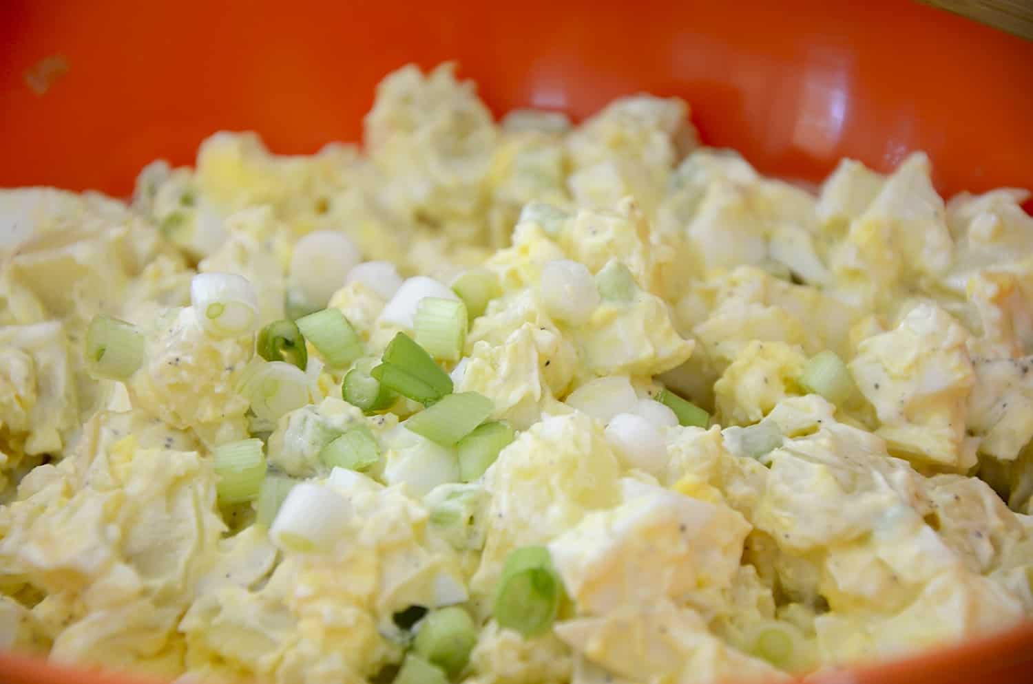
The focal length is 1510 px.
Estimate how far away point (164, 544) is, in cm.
21.5
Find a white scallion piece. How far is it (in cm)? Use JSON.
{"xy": [310, 518], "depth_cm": 20.4}
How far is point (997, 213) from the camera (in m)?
0.268
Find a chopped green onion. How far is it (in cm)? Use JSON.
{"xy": [528, 591], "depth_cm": 19.7}
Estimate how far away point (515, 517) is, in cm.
20.8
